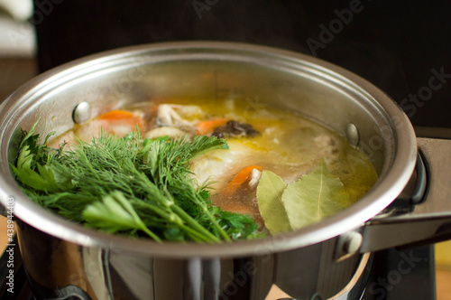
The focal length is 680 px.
measured distance the green herb bunch near (129, 186) to pixel (281, 57) (millimetres)	174
the green herb bunch near (129, 186) range from camera (millimetres)	378
the carrot slice near (121, 119) depth value (millimetres)	506
the green leaf near (115, 215) depth value (millimetres)	347
pixel (232, 6) distance from lens (millimetres)	528
spatial distance pixel (232, 6) to the green leaf near (115, 215) (millimetres)	239
